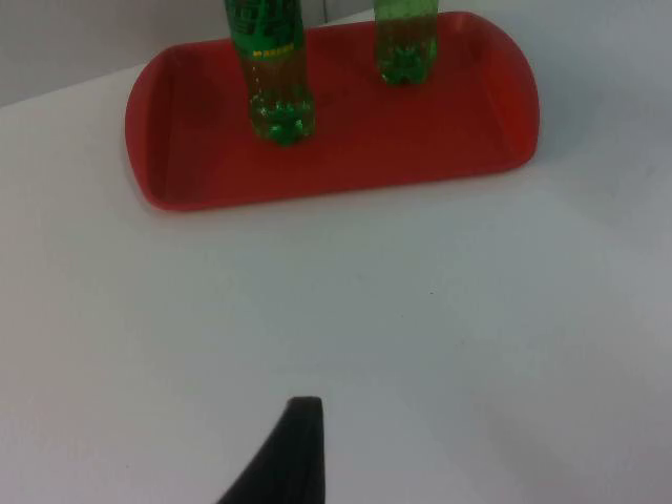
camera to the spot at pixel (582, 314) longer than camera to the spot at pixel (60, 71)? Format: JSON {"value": false}
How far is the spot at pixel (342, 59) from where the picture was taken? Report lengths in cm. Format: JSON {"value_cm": 69.8}
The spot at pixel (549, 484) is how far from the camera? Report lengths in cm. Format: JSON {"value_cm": 39.7}
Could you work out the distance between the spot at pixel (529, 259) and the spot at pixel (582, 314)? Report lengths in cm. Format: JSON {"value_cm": 6.0}
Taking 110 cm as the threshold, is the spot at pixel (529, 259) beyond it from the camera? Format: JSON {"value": false}
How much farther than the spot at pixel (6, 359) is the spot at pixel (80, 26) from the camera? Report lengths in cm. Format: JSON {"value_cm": 18.7}
